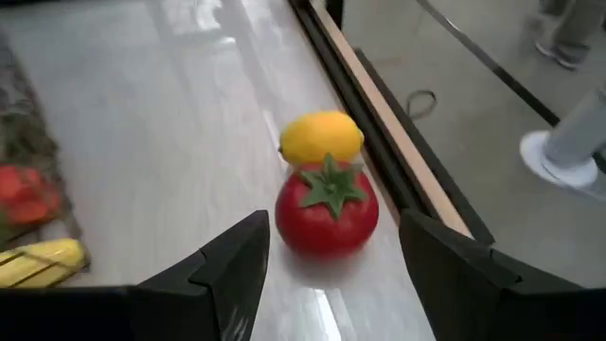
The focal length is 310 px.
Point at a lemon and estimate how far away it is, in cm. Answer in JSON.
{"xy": [323, 133], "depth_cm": 23.9}
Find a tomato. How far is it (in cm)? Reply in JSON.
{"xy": [325, 228], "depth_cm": 18.5}
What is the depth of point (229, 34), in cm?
40.7
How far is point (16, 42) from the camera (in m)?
0.399
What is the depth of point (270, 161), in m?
0.284
